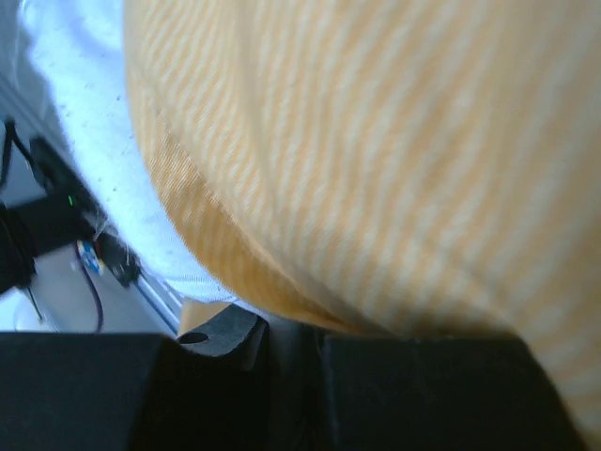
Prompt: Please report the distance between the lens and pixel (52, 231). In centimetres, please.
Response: About 38.4 cm

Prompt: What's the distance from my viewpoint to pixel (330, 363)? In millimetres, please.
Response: About 33 mm

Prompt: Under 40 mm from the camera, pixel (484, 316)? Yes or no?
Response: No

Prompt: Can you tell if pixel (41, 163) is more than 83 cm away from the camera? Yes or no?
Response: No

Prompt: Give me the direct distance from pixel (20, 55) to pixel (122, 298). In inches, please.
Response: About 11.2 in

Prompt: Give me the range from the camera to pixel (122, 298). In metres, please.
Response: About 0.459 m

